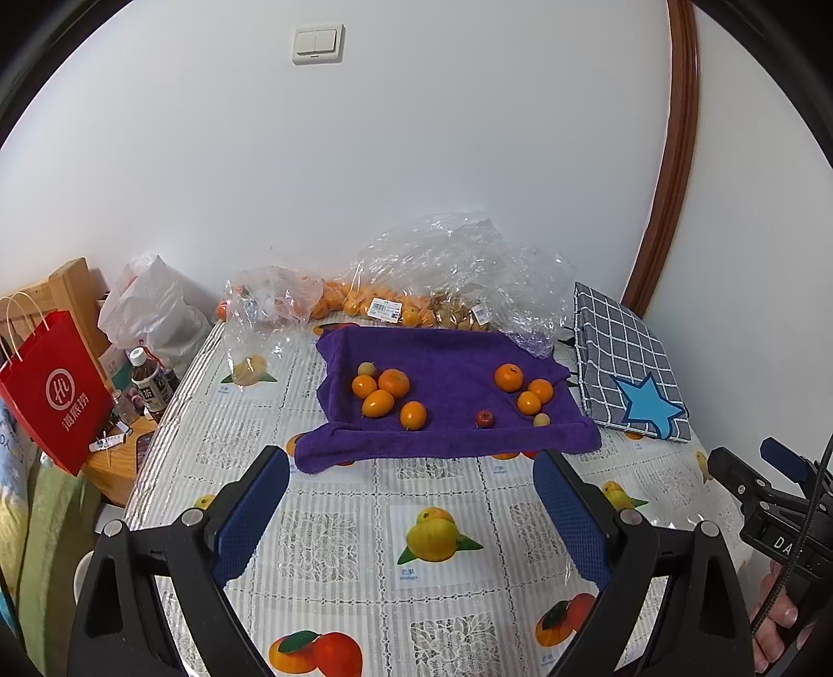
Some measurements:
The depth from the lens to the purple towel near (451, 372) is 0.49 m.
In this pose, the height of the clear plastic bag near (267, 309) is 0.09 m.
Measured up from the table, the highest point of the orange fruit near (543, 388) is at 0.03 m.
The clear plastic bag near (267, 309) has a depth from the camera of 0.48 m.
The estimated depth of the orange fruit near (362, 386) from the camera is 0.41 m.
